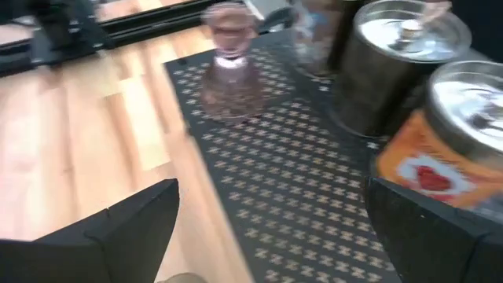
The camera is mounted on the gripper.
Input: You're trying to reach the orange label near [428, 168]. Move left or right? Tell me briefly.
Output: The orange label near [428, 168] lies to the gripper's right.
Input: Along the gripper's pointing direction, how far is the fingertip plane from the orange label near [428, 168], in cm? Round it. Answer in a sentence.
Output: In the gripper's forward direction, the gap from the tips to the orange label near [428, 168] measures 5 centimetres.
